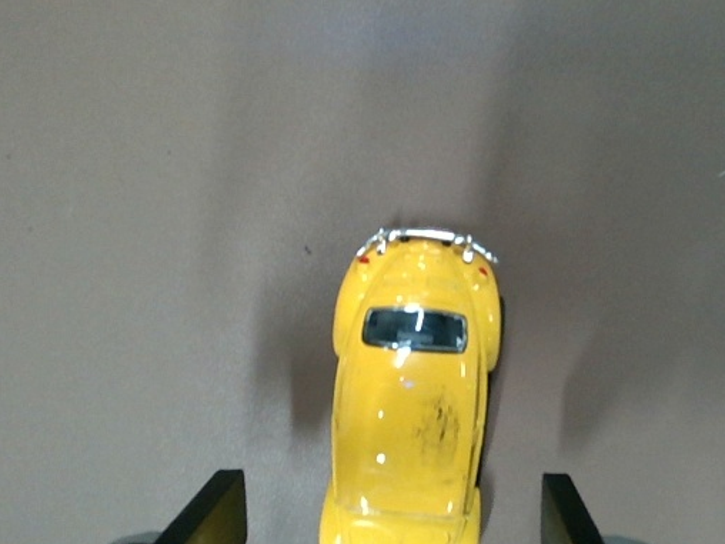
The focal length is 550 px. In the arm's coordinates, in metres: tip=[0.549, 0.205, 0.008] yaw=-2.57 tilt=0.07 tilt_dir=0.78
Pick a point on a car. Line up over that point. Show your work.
Car: pixel (410, 436)
Going straight down, the gripper lands at: (398, 488)
Offset right in the image ≈ 0.006 m
Offset up in the image ≈ 0.025 m
Image right, in the arm's axes = (cos(yaw), sin(yaw)) = (cos(-2.57), sin(-2.57)) = (-0.841, -0.541)
Image up, in the arm's axes = (-sin(yaw), cos(yaw)) = (0.541, -0.841)
Move = offset right × image right + offset up × image up = 0.006 × (-0.841, -0.541) + 0.025 × (0.541, -0.841) = (0.008, -0.024) m
New position = tip + move = (0.549, 0.205) + (0.008, -0.024) = (0.557, 0.181) m
Distance to move = √(0.008² + (-0.024)²) = 0.025 m
Lined up to begin with (within 0.02 m)? 0.025 ≥ 0.02, so no
